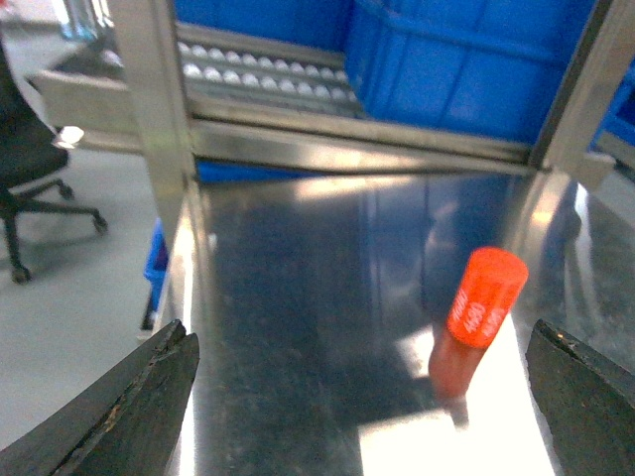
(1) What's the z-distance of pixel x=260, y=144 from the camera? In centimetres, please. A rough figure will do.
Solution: 58
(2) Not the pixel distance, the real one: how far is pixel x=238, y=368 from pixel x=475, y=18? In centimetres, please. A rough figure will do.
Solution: 60
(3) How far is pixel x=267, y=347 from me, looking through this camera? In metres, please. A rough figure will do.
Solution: 0.36
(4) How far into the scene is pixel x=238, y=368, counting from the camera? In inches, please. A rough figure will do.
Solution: 13
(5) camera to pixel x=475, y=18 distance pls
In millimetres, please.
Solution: 600
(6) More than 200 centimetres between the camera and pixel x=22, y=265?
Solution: no
